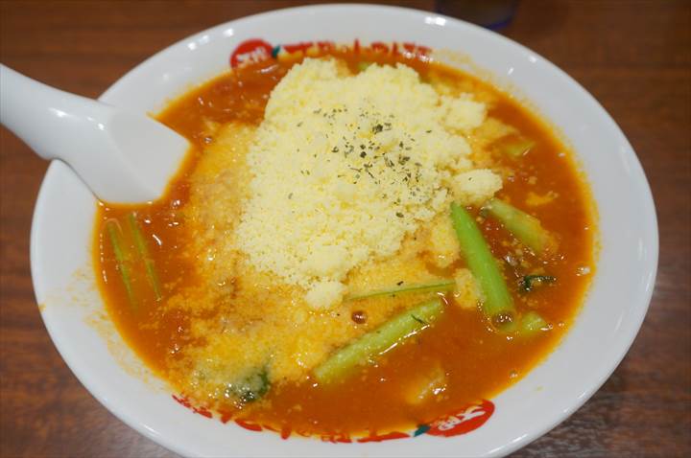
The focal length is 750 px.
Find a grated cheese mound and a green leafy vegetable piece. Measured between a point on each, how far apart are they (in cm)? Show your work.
Grated cheese mound: pixel (352, 171), depth ≈ 24.2 cm
Green leafy vegetable piece: pixel (484, 270), depth ≈ 23.3 cm
Difference across the image ≈ 5.1 cm
Depth difference = 24.2 - 23.3 = 0.9 cm
Straight-line distance = √(difference across the image² + depth difference²) = √(5.1² + 0.9²) = 5.2 cm
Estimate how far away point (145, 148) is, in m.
0.255
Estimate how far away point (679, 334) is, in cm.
25.8
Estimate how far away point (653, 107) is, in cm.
31.7
